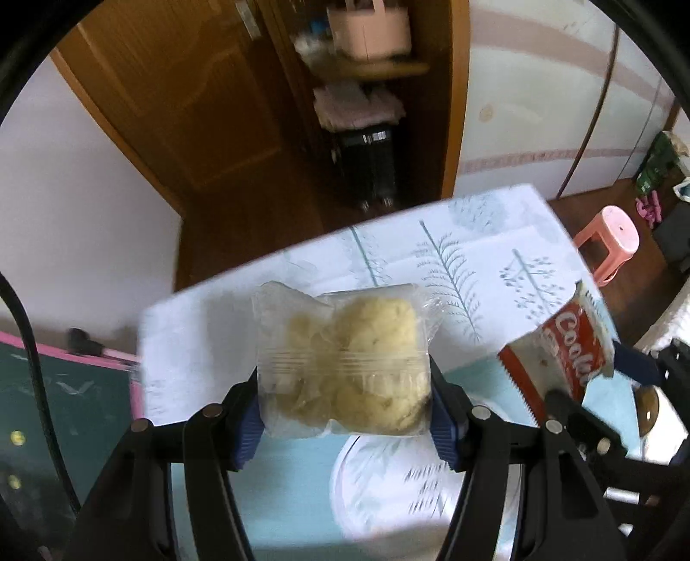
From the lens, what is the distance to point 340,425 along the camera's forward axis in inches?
3.82

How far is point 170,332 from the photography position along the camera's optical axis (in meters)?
0.32

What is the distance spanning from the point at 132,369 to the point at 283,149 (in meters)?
1.18

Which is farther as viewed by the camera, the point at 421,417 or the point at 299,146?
the point at 299,146

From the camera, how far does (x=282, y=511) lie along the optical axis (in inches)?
8.25

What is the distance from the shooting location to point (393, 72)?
0.47 meters

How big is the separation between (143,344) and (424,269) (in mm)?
420

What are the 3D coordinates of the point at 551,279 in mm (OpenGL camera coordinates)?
(255, 16, -251)

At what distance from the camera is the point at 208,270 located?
1.18m

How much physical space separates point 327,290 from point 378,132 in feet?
2.47

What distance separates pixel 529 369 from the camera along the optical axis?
11.3 cm

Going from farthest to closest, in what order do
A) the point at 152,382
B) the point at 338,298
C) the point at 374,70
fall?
1. the point at 374,70
2. the point at 152,382
3. the point at 338,298

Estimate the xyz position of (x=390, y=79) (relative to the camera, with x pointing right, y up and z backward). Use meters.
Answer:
(0.171, 0.770, -0.718)

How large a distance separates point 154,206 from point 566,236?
1546 millimetres

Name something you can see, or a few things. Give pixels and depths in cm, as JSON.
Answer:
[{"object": "leaf-print tablecloth", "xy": [474, 258], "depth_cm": 28.2}]

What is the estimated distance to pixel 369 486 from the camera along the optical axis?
210 mm

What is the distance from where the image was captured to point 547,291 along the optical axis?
0.812 ft

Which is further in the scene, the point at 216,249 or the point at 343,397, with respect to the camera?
the point at 216,249
